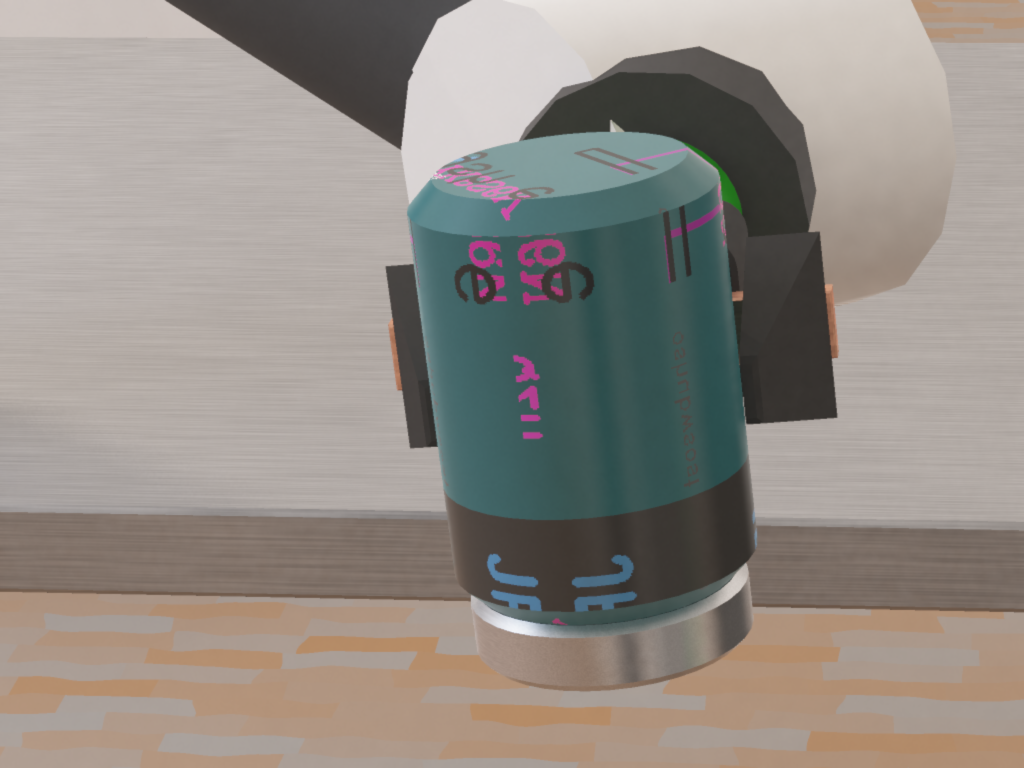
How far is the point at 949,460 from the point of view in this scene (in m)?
1.102

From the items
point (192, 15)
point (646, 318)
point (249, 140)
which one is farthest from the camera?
point (249, 140)

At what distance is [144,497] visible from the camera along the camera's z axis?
1080 mm

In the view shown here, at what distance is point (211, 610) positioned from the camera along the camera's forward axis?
109.15 inches

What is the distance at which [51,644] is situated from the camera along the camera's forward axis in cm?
271.1

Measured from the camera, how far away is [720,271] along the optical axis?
713mm

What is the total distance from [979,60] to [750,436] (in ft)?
1.762

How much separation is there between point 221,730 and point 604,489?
6.161 ft

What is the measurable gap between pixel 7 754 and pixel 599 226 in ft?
6.215

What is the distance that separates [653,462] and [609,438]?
0.44 inches

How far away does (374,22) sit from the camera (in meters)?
0.942

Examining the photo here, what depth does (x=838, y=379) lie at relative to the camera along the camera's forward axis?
1179 millimetres

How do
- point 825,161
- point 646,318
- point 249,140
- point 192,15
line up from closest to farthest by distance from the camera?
point 646,318 < point 825,161 < point 192,15 < point 249,140

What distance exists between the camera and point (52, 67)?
5.338ft

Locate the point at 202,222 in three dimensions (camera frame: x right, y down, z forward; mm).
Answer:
(-124, -65, 1374)

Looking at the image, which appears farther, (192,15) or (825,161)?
(192,15)

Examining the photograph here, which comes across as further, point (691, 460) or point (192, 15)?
point (192, 15)

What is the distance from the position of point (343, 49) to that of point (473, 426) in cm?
26.3

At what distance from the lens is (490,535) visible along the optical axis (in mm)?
718

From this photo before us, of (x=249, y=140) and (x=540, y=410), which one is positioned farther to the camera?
(x=249, y=140)

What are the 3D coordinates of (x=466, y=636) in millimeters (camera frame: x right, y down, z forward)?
(-36, 200, 2715)

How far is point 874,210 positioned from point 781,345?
0.187 m

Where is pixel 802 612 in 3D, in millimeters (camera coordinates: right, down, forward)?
(233, 184, 2752)
